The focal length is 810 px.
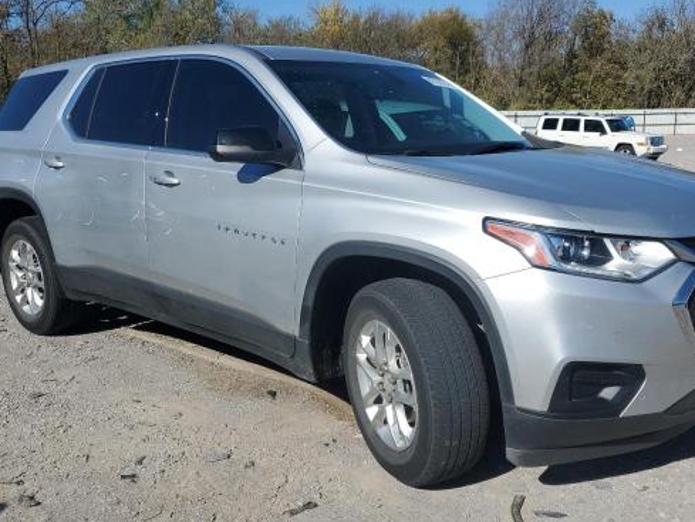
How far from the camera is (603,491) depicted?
3.39 metres

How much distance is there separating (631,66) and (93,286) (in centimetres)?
5306

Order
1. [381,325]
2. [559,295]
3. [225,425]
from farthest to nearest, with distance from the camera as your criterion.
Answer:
1. [225,425]
2. [381,325]
3. [559,295]

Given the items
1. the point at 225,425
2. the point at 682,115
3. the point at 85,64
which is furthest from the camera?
the point at 682,115

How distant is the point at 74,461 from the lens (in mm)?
3779

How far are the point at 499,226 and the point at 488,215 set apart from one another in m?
0.07

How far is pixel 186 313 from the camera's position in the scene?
4442mm

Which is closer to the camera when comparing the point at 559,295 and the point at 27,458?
the point at 559,295

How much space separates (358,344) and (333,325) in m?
0.26

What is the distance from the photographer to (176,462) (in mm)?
3743

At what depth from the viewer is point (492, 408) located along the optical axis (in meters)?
3.67

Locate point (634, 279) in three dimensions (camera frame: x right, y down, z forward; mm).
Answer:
(1027, 66, 2871)

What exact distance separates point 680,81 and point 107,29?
125 ft

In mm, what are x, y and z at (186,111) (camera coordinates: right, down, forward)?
(-887, -824, 4498)

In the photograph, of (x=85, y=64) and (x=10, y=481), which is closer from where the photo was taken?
(x=10, y=481)

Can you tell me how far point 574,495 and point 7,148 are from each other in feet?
14.8

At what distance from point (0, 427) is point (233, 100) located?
6.81ft

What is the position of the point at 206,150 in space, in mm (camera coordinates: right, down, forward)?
(-739, -582, 4272)

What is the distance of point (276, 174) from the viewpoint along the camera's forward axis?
151 inches

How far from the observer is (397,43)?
5874 centimetres

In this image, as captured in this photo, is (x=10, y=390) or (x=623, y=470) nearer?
(x=623, y=470)

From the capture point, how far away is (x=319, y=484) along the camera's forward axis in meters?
3.51

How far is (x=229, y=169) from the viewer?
13.3ft
